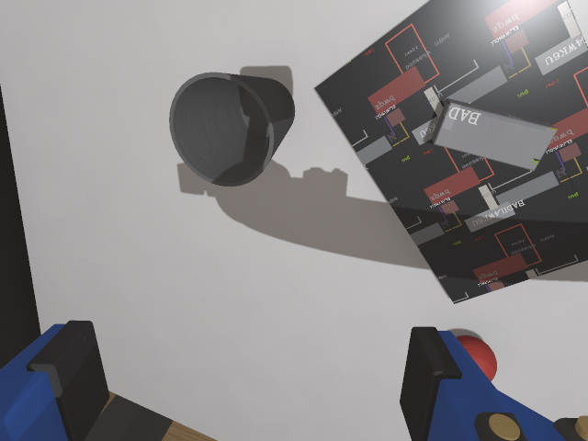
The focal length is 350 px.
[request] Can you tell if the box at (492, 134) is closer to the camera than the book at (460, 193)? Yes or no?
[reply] yes
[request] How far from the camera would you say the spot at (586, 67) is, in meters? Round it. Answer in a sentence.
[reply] Along the camera's viewing axis, the spot at (586, 67) is 0.24 meters out.
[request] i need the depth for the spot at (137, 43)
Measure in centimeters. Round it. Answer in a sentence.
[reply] In camera coordinates, the spot at (137, 43) has a depth of 33 centimeters.
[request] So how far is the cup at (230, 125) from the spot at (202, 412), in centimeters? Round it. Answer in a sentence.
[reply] A straight line from the cup at (230, 125) to the spot at (202, 412) would be 49 centimeters long.
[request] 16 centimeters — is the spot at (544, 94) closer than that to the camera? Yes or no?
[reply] no
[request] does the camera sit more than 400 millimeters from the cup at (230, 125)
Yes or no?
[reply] no
